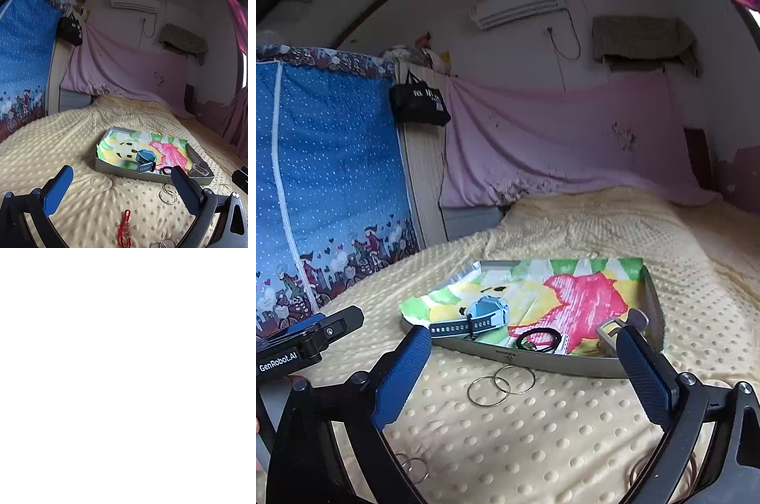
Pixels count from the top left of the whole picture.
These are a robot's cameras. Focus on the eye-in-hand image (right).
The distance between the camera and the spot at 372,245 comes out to 99.7 cm.
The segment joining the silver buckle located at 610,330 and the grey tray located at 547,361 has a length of 8.3 cm.
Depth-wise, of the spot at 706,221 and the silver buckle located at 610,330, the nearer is the silver buckle located at 610,330.
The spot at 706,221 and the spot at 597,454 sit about 111.8 cm from each other.
